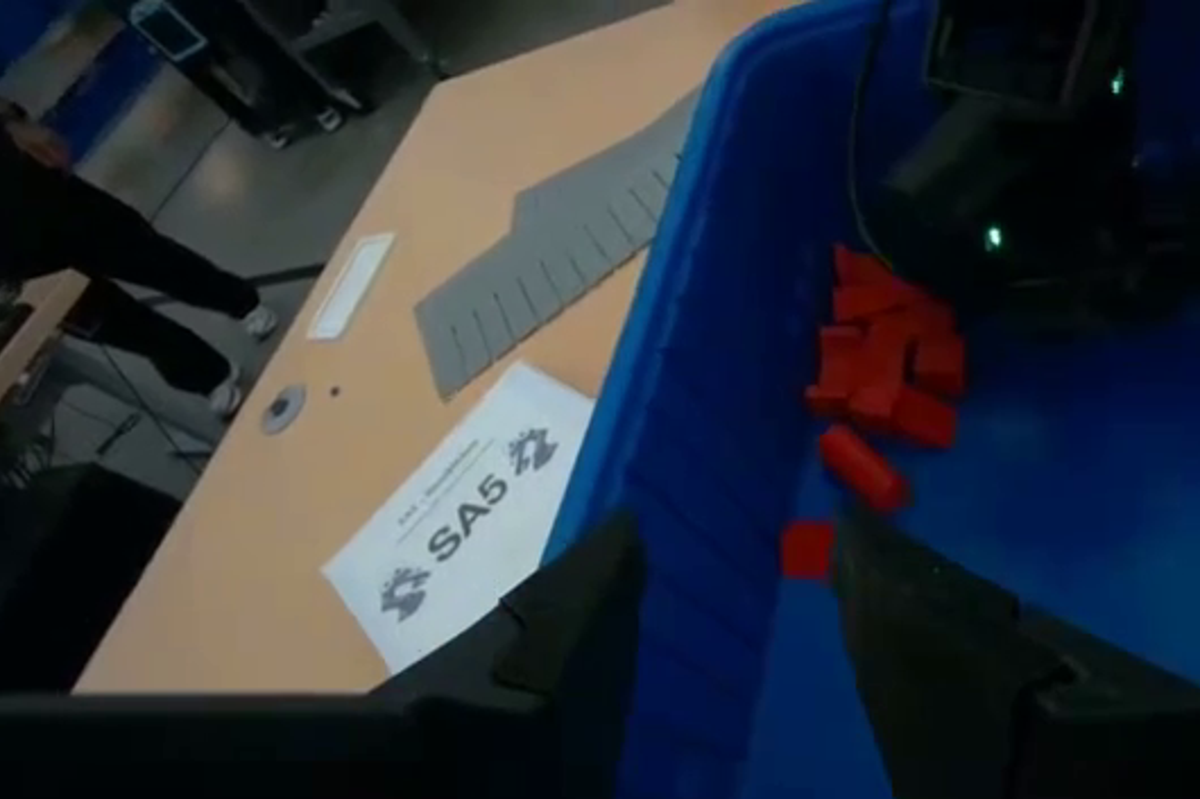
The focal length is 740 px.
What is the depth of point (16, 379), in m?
1.664
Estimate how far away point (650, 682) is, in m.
0.347
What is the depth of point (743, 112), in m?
0.436
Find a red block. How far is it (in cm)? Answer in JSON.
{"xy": [807, 539], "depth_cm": 47.2}
